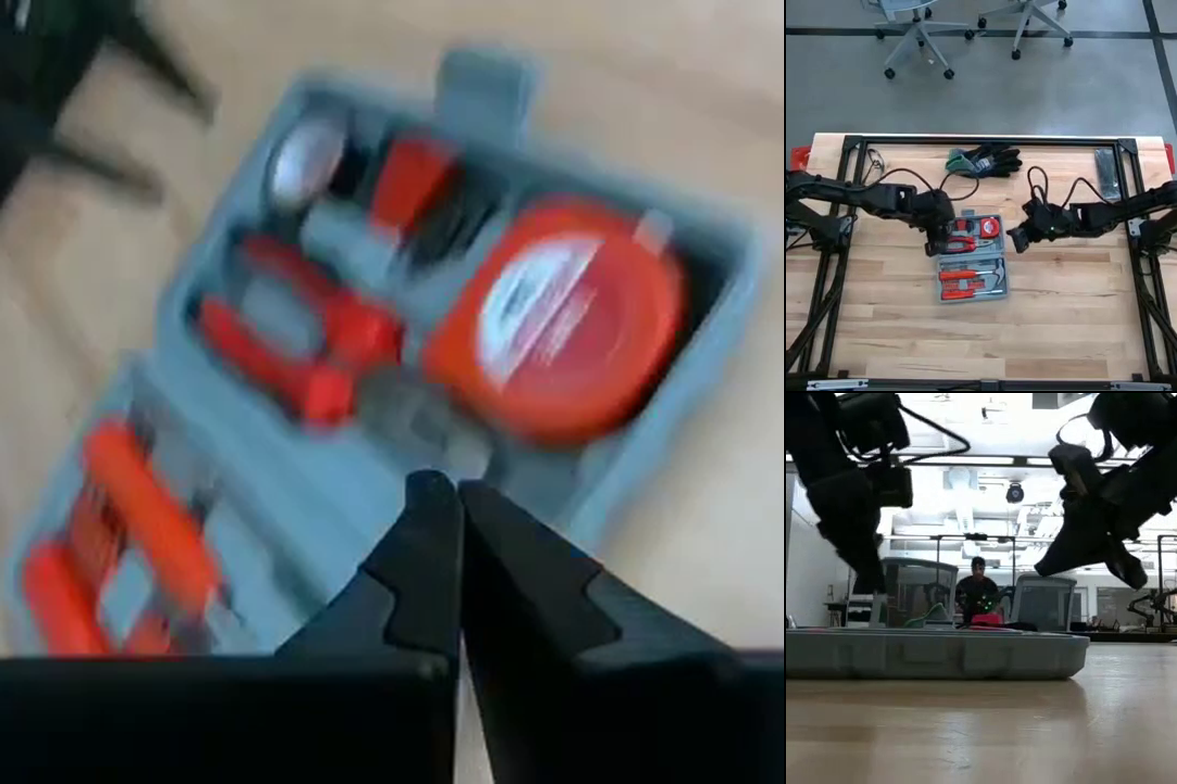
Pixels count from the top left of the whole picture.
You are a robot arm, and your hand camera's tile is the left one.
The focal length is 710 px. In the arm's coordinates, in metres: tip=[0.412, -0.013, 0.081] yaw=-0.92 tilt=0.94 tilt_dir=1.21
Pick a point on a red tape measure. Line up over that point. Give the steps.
Red tape measure: pixel (548, 316)
Spot straight below the gripper: (651, 583)
Gap right in the image ≈ -0.009 m
Gap up in the image ≈ 0.063 m
Image right, in the arm's axes = (cos(yaw), sin(yaw)) = (cos(-0.92), sin(-0.92)) = (0.606, -0.796)
Image up, in the arm's axes = (-sin(yaw), cos(yaw)) = (0.796, 0.606)
Move = gap right × image right + gap up × image up = -0.009 × (0.606, -0.796) + 0.063 × (0.796, 0.606) = (0.045, 0.045) m
Target = tip + move = (0.412, -0.013) + (0.045, 0.045) = (0.457, 0.032) m
Distance to move = √(0.045² + 0.045²) = 0.064 m
Already lined up (within 0.02 m)? 0.064 ≥ 0.02, so no
